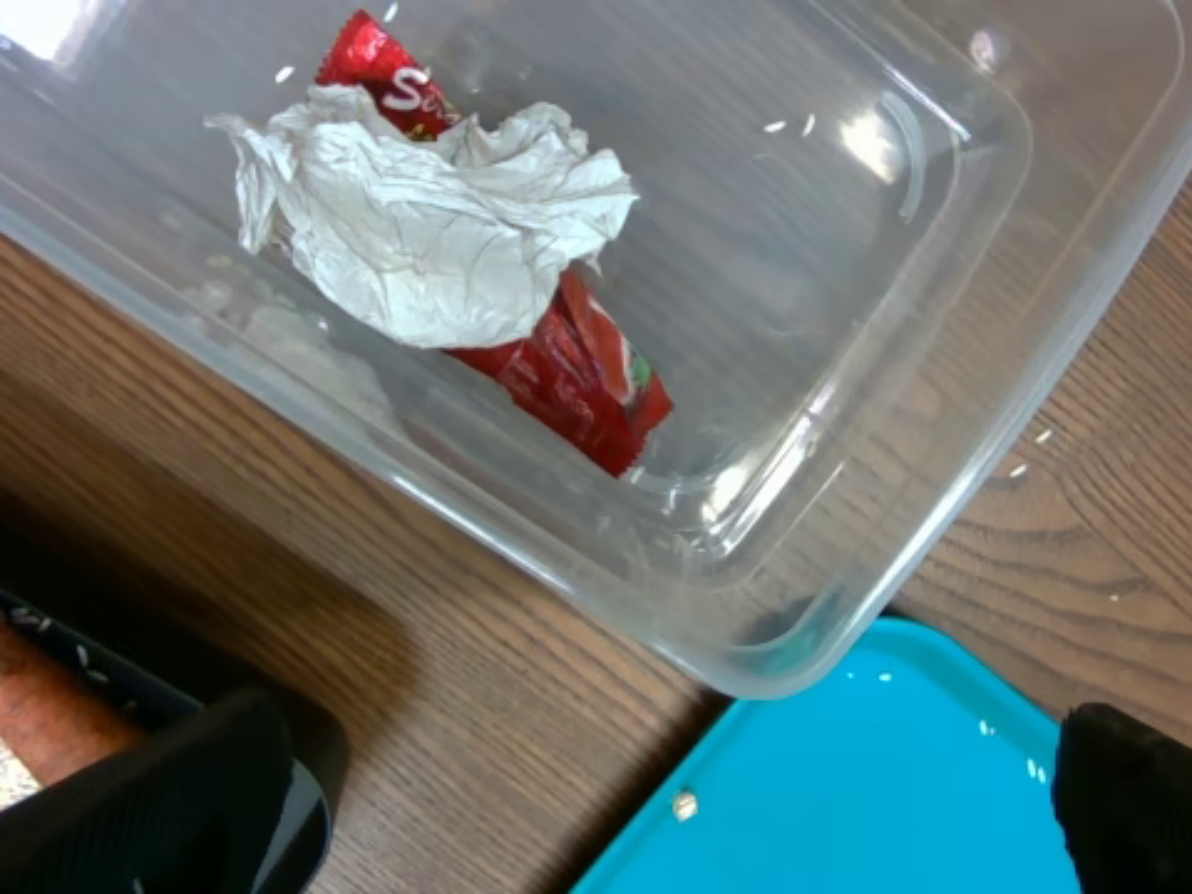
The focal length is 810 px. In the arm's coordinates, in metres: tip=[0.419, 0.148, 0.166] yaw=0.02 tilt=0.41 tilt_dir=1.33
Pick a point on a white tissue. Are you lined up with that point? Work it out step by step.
White tissue: pixel (443, 224)
Going straight down, the gripper lands at: (632, 587)
Gap right in the image ≈ -0.045 m
Gap up in the image ≈ 0.083 m
Image right, in the arm's axes = (cos(yaw), sin(yaw)) = (cos(0.02), sin(0.02)) = (1.000, 0.020)
Image up, in the arm's axes = (-sin(yaw), cos(yaw)) = (-0.020, 1.000)
Move = gap right × image right + gap up × image up = -0.045 × (1.000, 0.020) + 0.083 × (-0.020, 1.000) = (-0.047, 0.082) m
Target = tip + move = (0.419, 0.148) + (-0.047, 0.082) = (0.372, 0.230) m
Distance to move = √((-0.047)² + 0.082²) = 0.095 m
Lined up (within 0.02 m)? 0.095 ≥ 0.02, so no
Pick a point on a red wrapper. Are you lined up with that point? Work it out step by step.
Red wrapper: pixel (577, 376)
Going straight down, the gripper lands at: (632, 587)
Gap right in the image ≈ -0.012 m
Gap up in the image ≈ 0.046 m
Image right, in the arm's axes = (cos(yaw), sin(yaw)) = (cos(0.02), sin(0.02)) = (1.000, 0.020)
Image up, in the arm's axes = (-sin(yaw), cos(yaw)) = (-0.020, 1.000)
Move = gap right × image right + gap up × image up = -0.012 × (1.000, 0.020) + 0.046 × (-0.020, 1.000) = (-0.013, 0.046) m
Target = tip + move = (0.419, 0.148) + (-0.013, 0.046) = (0.406, 0.194) m
Distance to move = √((-0.013)² + 0.046²) = 0.048 m
Lined up (within 0.02 m)? 0.048 ≥ 0.02, so no
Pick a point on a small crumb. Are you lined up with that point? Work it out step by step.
Small crumb: pixel (686, 805)
Going straight down, the gripper lands at: (632, 587)
Gap right in the image ≈ 0.024 m
Gap up in the image ≈ -0.096 m
Image right, in the arm's axes = (cos(yaw), sin(yaw)) = (cos(0.02), sin(0.02)) = (1.000, 0.020)
Image up, in the arm's axes = (-sin(yaw), cos(yaw)) = (-0.020, 1.000)
Move = gap right × image right + gap up × image up = 0.024 × (1.000, 0.020) + (-0.096) × (-0.020, 1.000) = (0.026, -0.096) m
Target = tip + move = (0.419, 0.148) + (0.026, -0.096) = (0.445, 0.052) m
Distance to move = √(0.026² + (-0.096)²) = 0.099 m
Lined up (within 0.02 m)? 0.099 ≥ 0.02, so no
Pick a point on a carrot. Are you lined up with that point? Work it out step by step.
Carrot: pixel (63, 731)
Going straight down, the gripper lands at: (632, 587)
Gap right in the image ≈ -0.157 m
Gap up in the image ≈ -0.056 m
Image right, in the arm's axes = (cos(yaw), sin(yaw)) = (cos(0.02), sin(0.02)) = (1.000, 0.020)
Image up, in the arm's axes = (-sin(yaw), cos(yaw)) = (-0.020, 1.000)
Move = gap right × image right + gap up × image up = -0.157 × (1.000, 0.020) + (-0.056) × (-0.020, 1.000) = (-0.156, -0.059) m
Target = tip + move = (0.419, 0.148) + (-0.156, -0.059) = (0.263, 0.089) m
Distance to move = √((-0.156)² + (-0.059)²) = 0.167 m
Lined up (within 0.02 m)? 0.167 ≥ 0.02, so no
